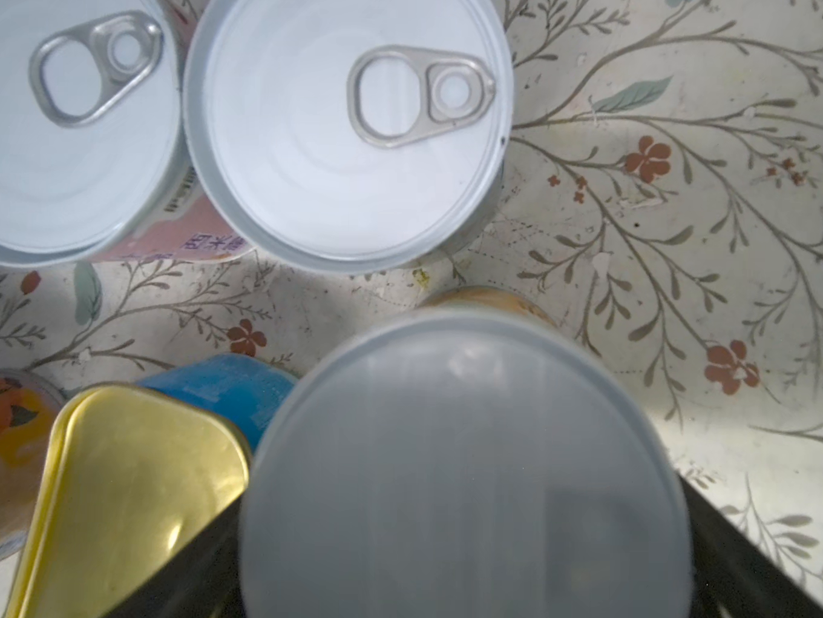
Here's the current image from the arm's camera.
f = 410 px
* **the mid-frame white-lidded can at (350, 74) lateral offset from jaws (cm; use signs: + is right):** -2.6
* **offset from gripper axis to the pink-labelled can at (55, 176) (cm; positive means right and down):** (-9.8, -6.0)
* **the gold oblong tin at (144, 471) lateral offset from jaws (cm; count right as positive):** -8.6
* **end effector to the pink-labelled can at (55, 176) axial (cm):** 3.5
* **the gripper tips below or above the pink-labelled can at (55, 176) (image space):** below
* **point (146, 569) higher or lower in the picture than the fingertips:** lower
